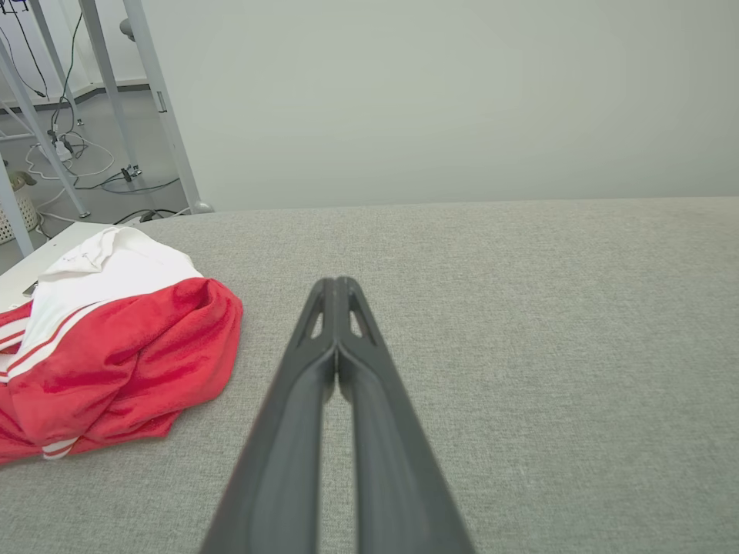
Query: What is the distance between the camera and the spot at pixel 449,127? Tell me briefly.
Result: The z-distance from the camera to the spot at pixel 449,127 is 61.8 centimeters.
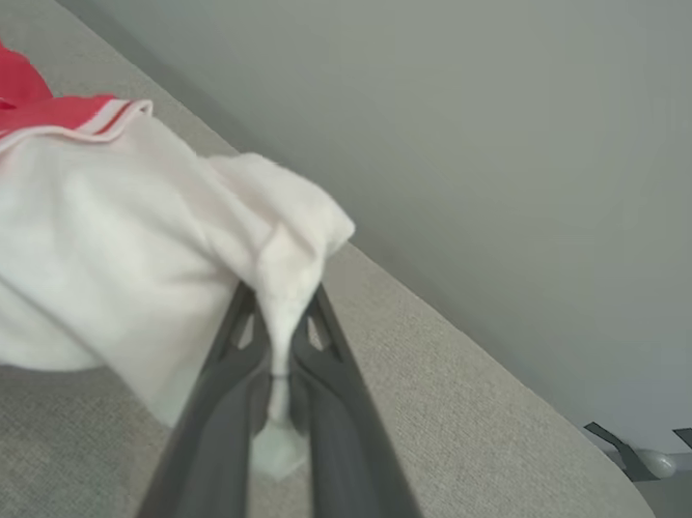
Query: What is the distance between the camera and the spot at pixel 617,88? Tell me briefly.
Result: The z-distance from the camera to the spot at pixel 617,88 is 38.2 centimeters.
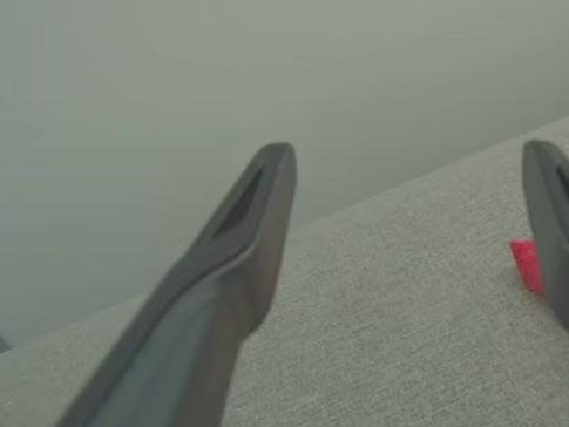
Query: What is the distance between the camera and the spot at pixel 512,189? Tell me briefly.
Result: The z-distance from the camera to the spot at pixel 512,189 is 36.7 centimeters.
